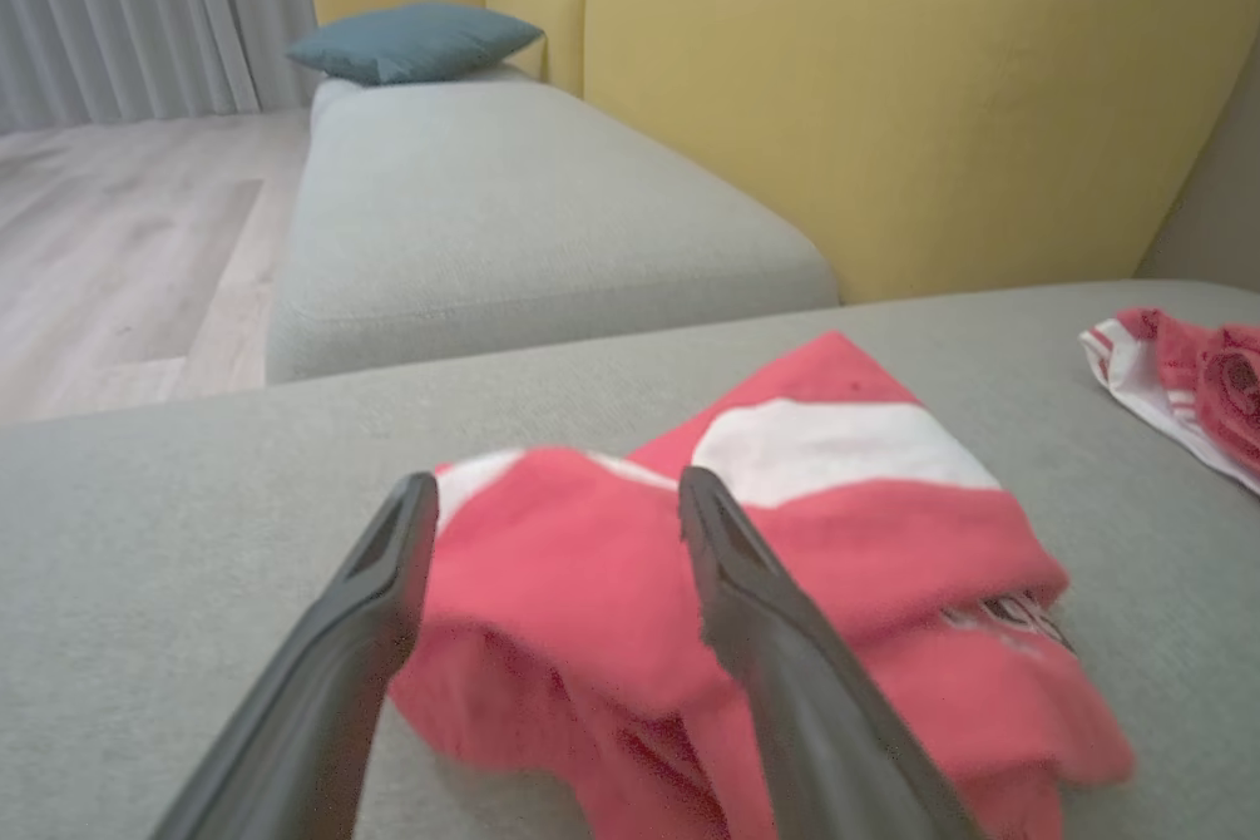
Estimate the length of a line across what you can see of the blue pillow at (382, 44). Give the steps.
Actual size ≈ 63.3 cm
Endpoints: (289, 50), (540, 35)
Size in the image = √((540 - 289)² + (50 - 35)²) = 251 px
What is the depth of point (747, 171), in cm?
79.8
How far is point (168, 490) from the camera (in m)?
0.279
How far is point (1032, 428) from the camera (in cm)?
29.3
